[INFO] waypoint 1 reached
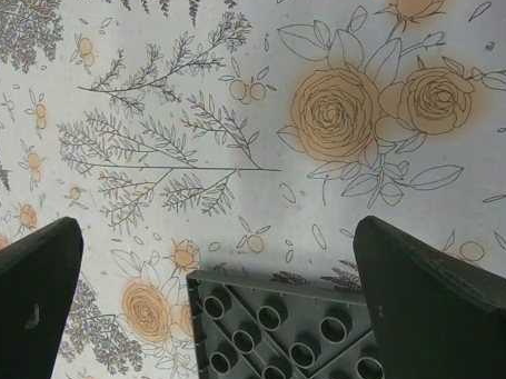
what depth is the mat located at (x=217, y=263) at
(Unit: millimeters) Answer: 259 millimeters
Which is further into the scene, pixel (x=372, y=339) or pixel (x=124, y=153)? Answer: pixel (x=124, y=153)
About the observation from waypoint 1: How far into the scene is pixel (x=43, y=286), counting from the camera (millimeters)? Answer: 115 millimeters
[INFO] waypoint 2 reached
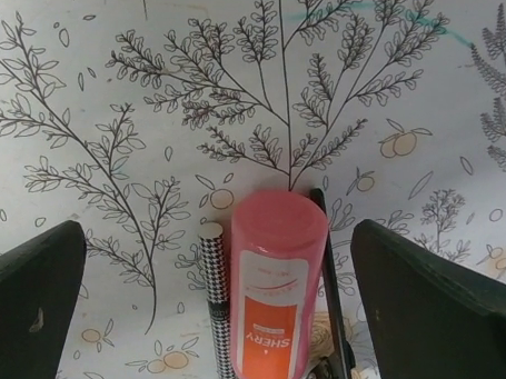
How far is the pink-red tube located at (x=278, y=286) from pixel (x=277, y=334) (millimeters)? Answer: 24 millimeters
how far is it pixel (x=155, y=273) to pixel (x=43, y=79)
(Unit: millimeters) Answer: 89 millimeters
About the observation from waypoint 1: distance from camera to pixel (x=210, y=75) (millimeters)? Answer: 234 millimeters
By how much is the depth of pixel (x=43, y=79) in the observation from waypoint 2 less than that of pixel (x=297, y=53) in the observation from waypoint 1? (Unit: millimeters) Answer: 69 millimeters
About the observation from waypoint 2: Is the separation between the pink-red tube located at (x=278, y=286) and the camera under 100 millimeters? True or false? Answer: false
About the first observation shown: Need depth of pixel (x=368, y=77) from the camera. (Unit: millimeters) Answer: 198 millimeters
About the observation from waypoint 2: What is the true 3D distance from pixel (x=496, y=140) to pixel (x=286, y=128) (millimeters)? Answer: 82 millimeters
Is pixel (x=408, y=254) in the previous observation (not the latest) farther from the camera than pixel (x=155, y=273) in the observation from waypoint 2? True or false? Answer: false
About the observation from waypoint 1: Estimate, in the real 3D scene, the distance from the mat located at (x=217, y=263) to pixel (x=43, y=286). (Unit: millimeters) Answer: 148 millimeters
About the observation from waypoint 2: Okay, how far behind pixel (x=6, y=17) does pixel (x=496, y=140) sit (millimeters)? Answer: 56 millimeters
